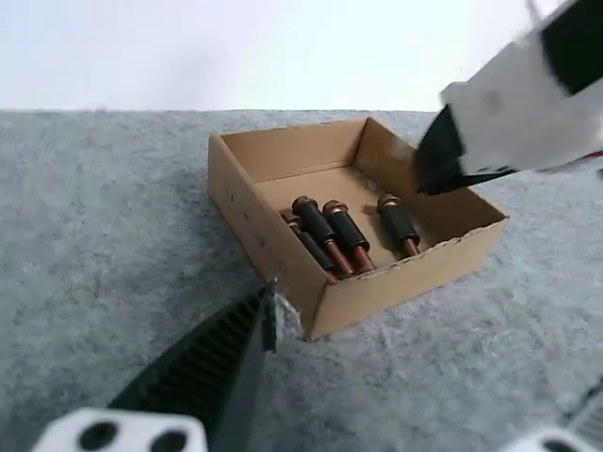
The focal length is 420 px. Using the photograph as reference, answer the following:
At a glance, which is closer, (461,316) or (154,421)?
(154,421)

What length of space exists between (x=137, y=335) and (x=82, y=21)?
0.290 m

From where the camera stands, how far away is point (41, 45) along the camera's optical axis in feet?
1.202

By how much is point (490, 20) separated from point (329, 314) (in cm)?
45.7

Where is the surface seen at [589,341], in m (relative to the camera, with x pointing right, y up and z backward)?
(0.186, -0.075, -0.274)

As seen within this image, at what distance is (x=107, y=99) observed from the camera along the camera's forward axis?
1.357 feet

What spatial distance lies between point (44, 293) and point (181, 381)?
0.634ft

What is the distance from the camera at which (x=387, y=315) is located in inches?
10.43

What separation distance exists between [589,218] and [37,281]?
453 millimetres

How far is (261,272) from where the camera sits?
0.275m

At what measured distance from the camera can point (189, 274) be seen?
0.879 ft

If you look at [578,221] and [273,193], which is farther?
[578,221]

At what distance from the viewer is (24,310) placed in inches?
9.05

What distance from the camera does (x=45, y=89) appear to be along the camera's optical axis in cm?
39.0

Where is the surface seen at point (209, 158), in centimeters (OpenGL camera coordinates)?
(-6.8, 5.0, -31.8)

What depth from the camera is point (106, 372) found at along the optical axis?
0.209 metres

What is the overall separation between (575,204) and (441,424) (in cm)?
31.0

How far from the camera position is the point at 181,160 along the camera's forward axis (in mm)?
371

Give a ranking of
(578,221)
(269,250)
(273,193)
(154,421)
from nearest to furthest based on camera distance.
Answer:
(154,421) → (269,250) → (273,193) → (578,221)

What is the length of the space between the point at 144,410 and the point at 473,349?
0.731 ft

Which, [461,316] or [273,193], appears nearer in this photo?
[461,316]

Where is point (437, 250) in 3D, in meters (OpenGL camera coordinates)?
(0.080, -0.014, -0.250)

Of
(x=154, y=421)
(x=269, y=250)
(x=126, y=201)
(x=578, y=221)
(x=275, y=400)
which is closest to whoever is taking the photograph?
(x=154, y=421)
